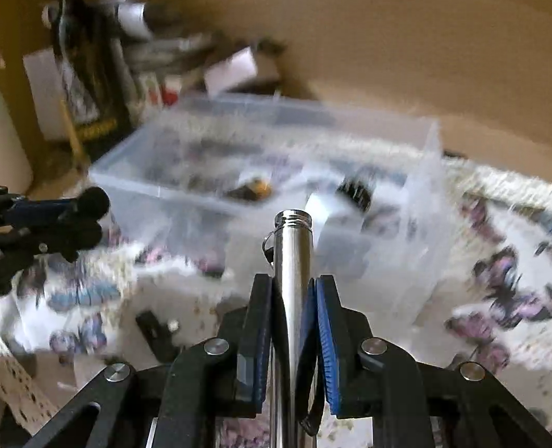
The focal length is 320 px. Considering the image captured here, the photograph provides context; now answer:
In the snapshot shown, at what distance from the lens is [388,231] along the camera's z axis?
0.26 m

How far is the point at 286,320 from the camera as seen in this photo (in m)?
0.10

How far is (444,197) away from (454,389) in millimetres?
144

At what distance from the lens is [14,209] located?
0.14 meters

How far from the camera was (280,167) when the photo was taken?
340 millimetres

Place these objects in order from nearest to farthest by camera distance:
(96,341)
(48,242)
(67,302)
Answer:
(48,242) → (96,341) → (67,302)

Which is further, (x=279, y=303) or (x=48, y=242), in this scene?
(x=48, y=242)

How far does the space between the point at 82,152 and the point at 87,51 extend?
6.84 inches

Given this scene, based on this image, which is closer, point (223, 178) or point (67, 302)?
point (67, 302)

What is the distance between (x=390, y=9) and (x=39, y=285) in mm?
461

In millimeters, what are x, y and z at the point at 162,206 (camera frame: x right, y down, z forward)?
(-78, -11, 213)

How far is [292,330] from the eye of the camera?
101mm

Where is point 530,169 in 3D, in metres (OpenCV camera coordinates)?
(0.337, -0.068, 0.324)

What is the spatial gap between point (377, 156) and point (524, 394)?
0.28 metres

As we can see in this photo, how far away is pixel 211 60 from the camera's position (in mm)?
348

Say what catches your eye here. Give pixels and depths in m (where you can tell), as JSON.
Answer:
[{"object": "clear plastic bin", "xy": [403, 237]}, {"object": "silver metal tube", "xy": [292, 331], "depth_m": 0.101}, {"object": "small black adapter", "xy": [156, 326], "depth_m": 0.209}]

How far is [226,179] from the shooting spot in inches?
12.94

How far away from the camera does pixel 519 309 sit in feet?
0.62
